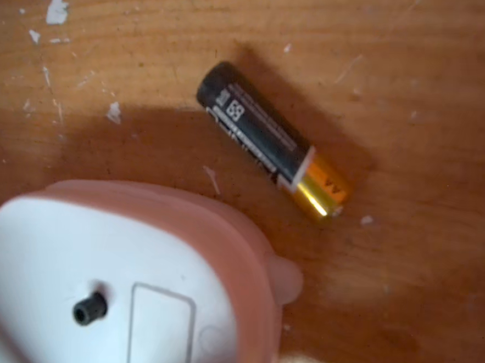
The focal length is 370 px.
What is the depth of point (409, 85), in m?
0.094
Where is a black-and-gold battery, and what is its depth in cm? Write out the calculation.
Position in the image: (244, 113)
Edge pixels: (206, 76), (341, 211)
Apparent size = sqrt((341 - 206)**2 + (211 - 76)**2) = 191 px
Real size ~ 4.9 cm
Distance = focal length * real size / apparent size = 370 * 4.9 / 191 = 9.5 cm
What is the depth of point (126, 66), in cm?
12.7
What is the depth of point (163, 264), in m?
0.088
